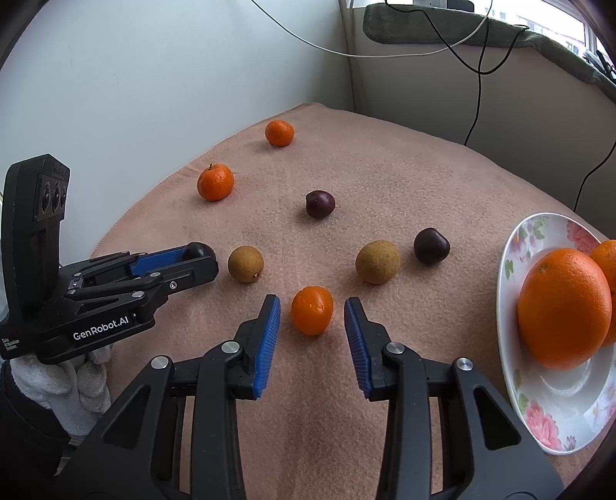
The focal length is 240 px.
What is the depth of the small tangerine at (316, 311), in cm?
12.8
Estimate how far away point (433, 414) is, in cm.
8.8
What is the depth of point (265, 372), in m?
0.08
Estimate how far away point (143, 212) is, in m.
0.25
